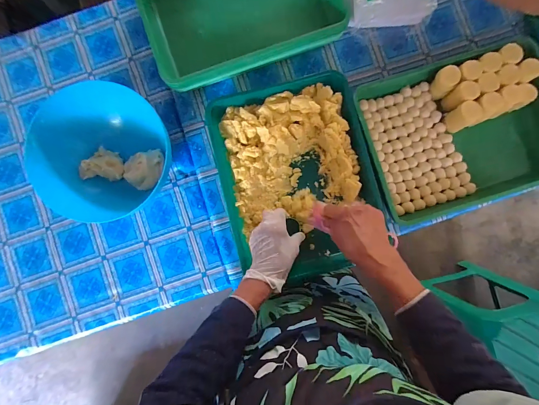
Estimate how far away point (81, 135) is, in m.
0.447
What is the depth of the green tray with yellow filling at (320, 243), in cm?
48.7
